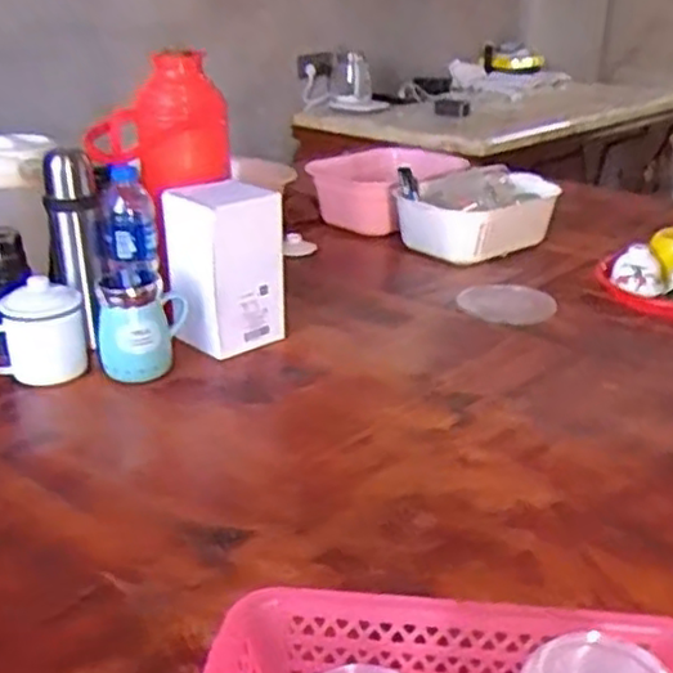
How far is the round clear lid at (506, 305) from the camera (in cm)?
132.9
